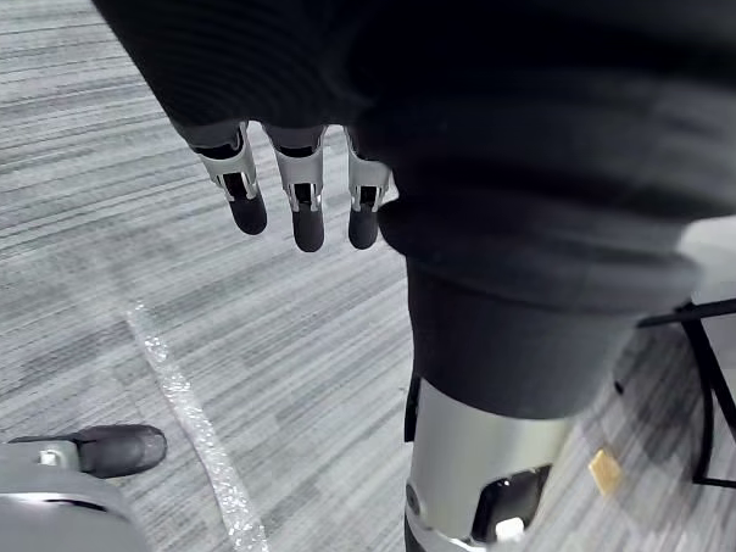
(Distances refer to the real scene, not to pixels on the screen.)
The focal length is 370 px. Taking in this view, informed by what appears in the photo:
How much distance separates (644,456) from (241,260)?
1355 millimetres

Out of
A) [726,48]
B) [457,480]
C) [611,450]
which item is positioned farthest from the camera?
[611,450]

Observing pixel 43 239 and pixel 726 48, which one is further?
pixel 43 239

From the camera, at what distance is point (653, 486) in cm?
112.3

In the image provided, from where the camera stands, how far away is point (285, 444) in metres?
0.620

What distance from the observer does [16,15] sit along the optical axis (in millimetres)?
605

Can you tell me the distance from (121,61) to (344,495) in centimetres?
85.1

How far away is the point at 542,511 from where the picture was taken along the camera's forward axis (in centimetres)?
86.5

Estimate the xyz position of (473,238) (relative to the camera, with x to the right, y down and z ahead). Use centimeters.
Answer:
(1.6, -0.6, 5.5)

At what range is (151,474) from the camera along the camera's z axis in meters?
0.529

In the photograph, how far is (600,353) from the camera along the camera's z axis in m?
0.058

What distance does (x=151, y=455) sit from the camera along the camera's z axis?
1.652ft

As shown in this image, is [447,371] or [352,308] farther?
[352,308]

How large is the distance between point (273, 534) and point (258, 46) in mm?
698

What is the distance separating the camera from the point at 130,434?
49.0 centimetres

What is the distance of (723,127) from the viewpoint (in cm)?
4.8

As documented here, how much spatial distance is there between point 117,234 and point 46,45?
332 millimetres

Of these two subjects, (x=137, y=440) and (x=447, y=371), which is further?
(x=137, y=440)

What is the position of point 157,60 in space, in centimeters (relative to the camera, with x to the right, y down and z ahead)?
(-4.1, -4.2, 7.5)

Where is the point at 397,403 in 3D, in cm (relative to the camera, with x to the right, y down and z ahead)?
(6.1, 26.5, 74.4)

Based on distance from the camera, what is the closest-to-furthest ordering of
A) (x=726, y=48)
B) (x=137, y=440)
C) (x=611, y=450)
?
(x=726, y=48) → (x=137, y=440) → (x=611, y=450)

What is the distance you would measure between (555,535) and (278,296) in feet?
2.925

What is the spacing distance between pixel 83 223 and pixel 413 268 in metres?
0.674
